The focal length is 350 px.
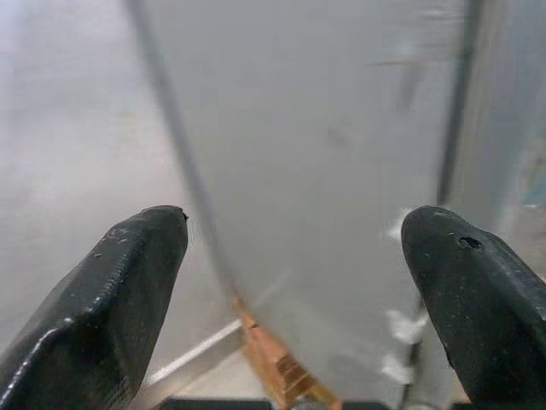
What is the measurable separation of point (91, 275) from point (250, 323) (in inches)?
32.13

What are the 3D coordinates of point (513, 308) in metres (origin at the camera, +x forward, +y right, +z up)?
(0.062, 0.043, -0.018)

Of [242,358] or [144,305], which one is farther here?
[242,358]

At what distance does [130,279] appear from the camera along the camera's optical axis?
6.6cm

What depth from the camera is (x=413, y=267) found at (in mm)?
99

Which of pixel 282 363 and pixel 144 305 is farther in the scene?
pixel 282 363

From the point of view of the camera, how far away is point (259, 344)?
0.82m

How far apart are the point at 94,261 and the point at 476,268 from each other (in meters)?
0.08

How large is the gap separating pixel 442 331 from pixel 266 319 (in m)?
0.74

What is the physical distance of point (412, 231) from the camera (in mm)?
97

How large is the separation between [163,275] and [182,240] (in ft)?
0.06

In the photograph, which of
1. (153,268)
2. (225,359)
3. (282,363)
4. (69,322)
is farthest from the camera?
(225,359)

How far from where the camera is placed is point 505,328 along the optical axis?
62mm

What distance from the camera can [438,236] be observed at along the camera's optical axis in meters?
0.08

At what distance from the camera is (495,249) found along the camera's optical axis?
73mm

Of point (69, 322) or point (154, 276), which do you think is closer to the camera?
point (69, 322)

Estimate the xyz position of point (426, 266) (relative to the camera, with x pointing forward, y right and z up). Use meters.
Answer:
(0.088, 0.038, -0.015)

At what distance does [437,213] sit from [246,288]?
74.2cm

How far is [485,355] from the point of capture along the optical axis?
0.07 metres

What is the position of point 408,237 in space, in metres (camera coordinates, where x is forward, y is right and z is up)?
(0.101, 0.039, -0.009)

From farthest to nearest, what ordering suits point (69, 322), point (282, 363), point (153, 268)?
point (282, 363), point (153, 268), point (69, 322)

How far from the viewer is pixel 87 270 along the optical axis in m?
0.07
